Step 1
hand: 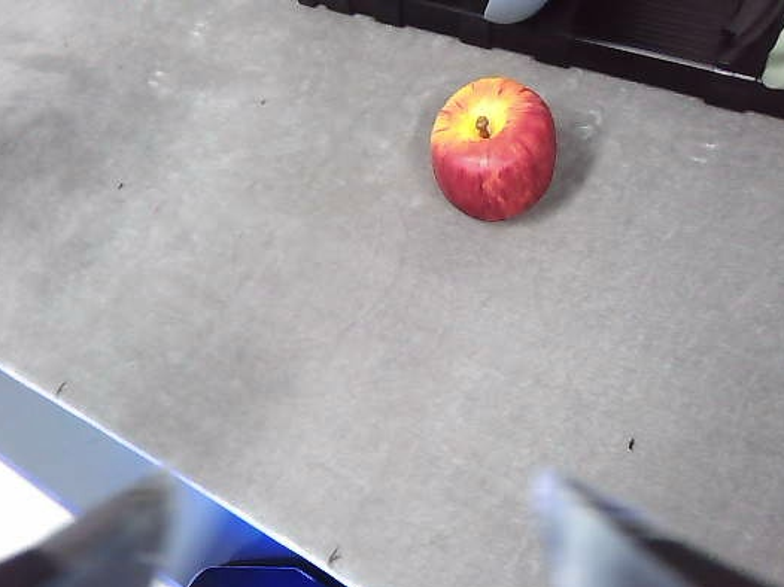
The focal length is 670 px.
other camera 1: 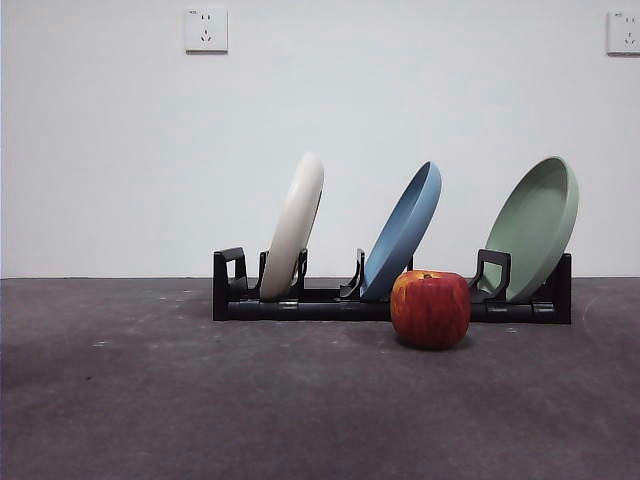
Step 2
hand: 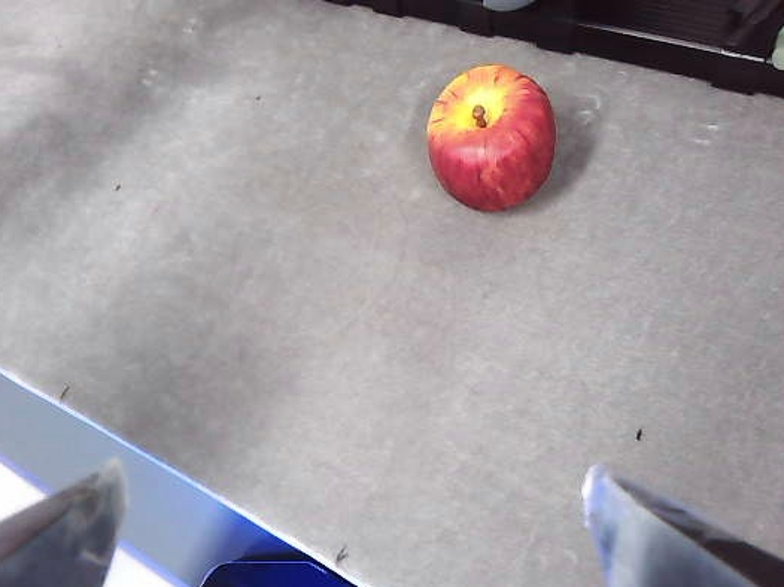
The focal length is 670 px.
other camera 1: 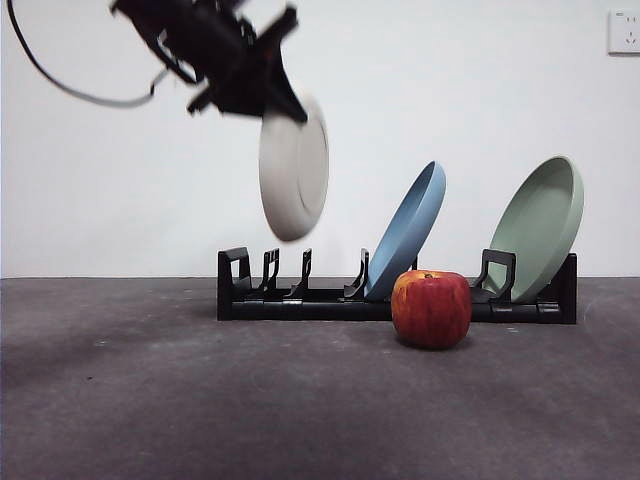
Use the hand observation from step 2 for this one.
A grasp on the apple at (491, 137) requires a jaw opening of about 6.8 centimeters.
